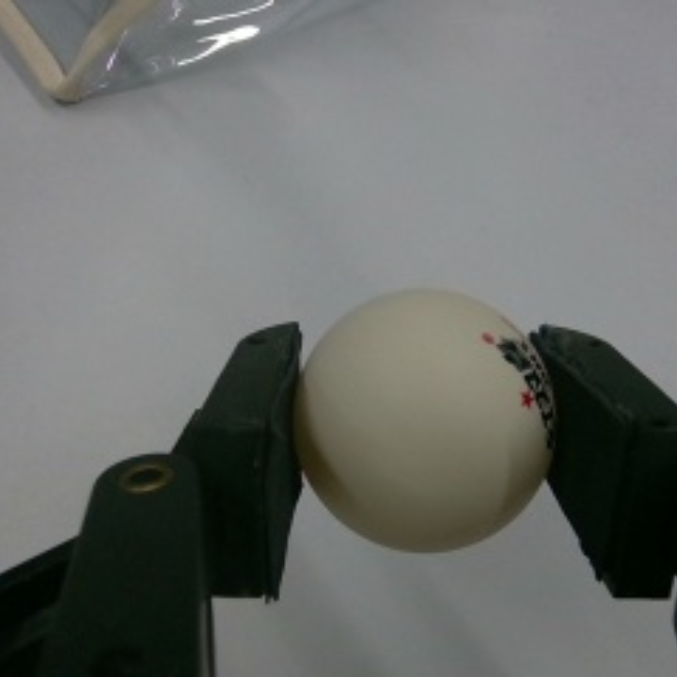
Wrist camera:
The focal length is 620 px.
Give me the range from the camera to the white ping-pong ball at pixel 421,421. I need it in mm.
Estimated at 73 mm.
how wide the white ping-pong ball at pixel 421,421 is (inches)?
1.3 in wide.
